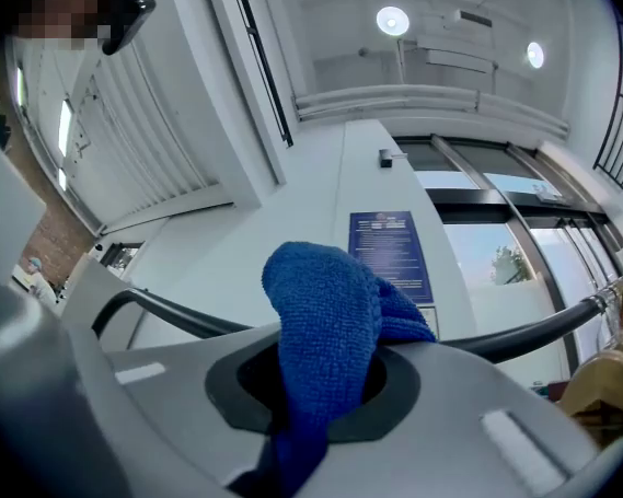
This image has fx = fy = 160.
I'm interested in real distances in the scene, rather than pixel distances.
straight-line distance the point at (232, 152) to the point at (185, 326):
0.98 m
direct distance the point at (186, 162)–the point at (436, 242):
1.88 m
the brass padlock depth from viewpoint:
can't see any brass padlock
